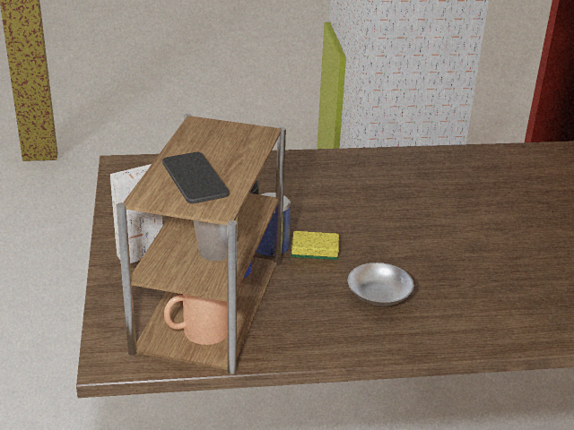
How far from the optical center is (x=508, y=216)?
6.445 ft

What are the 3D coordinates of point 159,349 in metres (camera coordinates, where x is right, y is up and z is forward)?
(-0.220, -0.232, 1.553)

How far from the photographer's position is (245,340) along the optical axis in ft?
5.216

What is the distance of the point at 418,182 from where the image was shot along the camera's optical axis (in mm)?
2075

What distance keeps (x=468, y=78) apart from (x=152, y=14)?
2.582m

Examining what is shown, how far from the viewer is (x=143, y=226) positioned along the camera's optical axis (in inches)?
68.64

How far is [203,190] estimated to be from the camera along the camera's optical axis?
142.2 centimetres

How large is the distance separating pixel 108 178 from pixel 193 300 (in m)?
0.618

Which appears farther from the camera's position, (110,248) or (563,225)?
(563,225)

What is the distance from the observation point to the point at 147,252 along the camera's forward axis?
60.74 inches

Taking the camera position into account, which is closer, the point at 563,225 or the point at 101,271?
the point at 101,271

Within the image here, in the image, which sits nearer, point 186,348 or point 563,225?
point 186,348

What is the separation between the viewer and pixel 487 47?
4503 mm

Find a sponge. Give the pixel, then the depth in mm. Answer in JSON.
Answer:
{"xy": [315, 245], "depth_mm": 1800}

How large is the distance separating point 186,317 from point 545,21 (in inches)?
150.79

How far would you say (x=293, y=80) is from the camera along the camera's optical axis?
4099 millimetres

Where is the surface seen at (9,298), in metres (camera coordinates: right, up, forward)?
(-0.830, -0.251, 2.703)

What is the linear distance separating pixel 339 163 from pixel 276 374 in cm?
74.0
